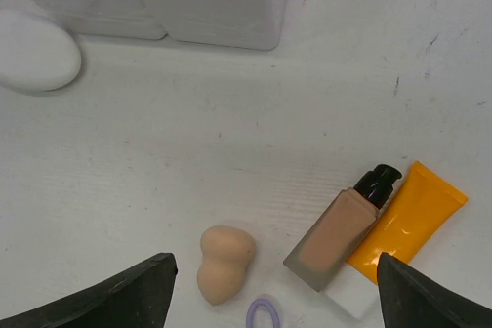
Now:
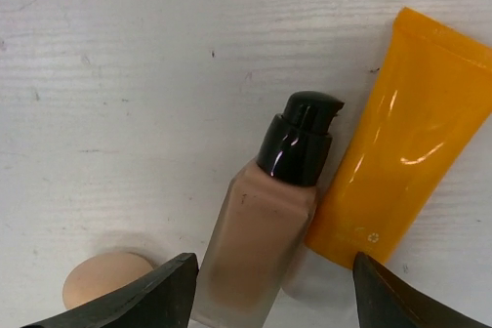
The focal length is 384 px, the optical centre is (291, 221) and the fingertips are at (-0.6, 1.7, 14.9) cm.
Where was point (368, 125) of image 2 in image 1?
[396, 204]
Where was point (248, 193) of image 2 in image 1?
[349, 199]
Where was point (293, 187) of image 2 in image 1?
[371, 204]
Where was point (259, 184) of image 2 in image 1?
[355, 196]
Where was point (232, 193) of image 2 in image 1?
[340, 196]
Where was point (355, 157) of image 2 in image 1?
[388, 218]
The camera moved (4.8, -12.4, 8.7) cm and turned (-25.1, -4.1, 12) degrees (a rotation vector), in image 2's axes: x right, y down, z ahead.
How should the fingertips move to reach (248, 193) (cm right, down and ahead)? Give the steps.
Same point in image 1: (349, 199)
Lens distortion: small
With the camera's turn undone = (349, 199) rotated by (25.1, 4.1, -12) degrees = (362, -5)
Parallax in y = -5 - 193 = -198 px
Pixels from centre = -5 - 221 = -226 px
Depth = (focal length * move down - pixels from centre * move ahead) / parallax = (384 * (-12.4) - (-226) * 8.7) / (-198) = (-4761.6 - (-1966.2)) / (-198) = -2795.4 / (-198) = 14.1 cm
Right of the camera = (x - centre x) * depth / focal length = (248 - 291) * 14.1 / 384 = -1.6 cm
Down from the camera = (y - centre y) * depth / focal length = (193 - 221) * 14.1 / 384 = -1.0 cm
From the fingertips = (right, down, depth) - fingertips = (-1.6, -1.0, 14.1) - (-0.6, 1.7, 14.9) = (-1.0, -2.7, -0.8) cm
Between the fingers? no
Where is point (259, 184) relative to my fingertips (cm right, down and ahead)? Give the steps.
Same point in image 1: (355, 196)
Lens distortion: small
With the camera's turn undone = (355, 196) rotated by (25.1, 4.1, -12) degrees = (368, -10)
Parallax in y = -10 - 184 = -194 px
Pixels from centre = -10 - 221 = -231 px
Depth = (focal length * move down - pixels from centre * move ahead) / parallax = (384 * (-12.4) - (-231) * 8.7) / (-194) = (-4761.6 - (-2009.7)) / (-194) = -2751.9 / (-194) = 14.2 cm
Right of the camera = (x - centre x) * depth / focal length = (259 - 291) * 14.2 / 384 = -1.2 cm
Down from the camera = (y - centre y) * depth / focal length = (184 - 221) * 14.2 / 384 = -1.4 cm
From the fingertips = (right, down, depth) - fingertips = (-1.2, -1.4, 14.2) - (-0.6, 1.7, 14.9) = (-0.6, -3.1, -0.7) cm
Between the fingers? no
